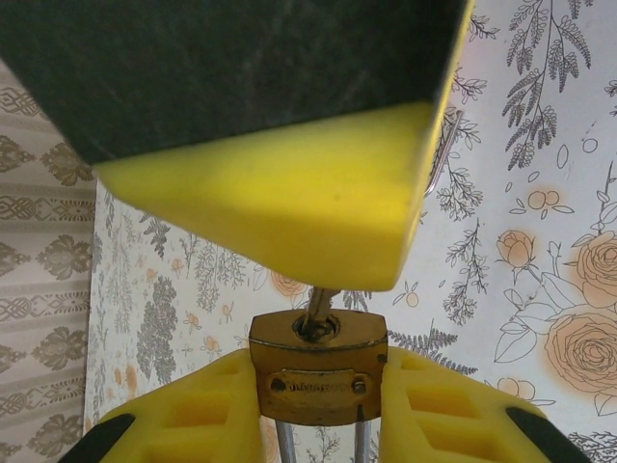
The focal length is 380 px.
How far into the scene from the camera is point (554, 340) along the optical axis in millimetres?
181

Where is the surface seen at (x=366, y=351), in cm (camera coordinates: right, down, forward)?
(1.1, 2.4, 7.7)

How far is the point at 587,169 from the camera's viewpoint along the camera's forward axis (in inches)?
6.82

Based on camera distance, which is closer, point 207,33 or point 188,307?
point 207,33

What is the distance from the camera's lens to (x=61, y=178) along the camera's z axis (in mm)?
543

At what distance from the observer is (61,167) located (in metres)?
0.541

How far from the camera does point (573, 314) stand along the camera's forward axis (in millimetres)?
176

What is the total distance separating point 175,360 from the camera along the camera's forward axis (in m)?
0.400

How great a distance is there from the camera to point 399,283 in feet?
0.766

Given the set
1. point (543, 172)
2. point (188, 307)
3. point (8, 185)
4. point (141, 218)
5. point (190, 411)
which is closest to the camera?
point (190, 411)

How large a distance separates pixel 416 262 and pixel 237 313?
0.580 feet

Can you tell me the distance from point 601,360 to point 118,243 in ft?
1.668

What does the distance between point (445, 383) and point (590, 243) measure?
0.146 metres

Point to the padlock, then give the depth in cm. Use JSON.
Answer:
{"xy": [319, 376], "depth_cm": 7.8}

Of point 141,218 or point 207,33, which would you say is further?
point 141,218

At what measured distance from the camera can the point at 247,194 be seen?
33mm

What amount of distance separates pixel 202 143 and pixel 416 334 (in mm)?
219

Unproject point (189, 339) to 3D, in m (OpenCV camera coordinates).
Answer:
(-0.126, 0.110, 0.384)

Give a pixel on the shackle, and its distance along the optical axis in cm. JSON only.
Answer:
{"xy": [284, 446], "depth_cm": 9.9}
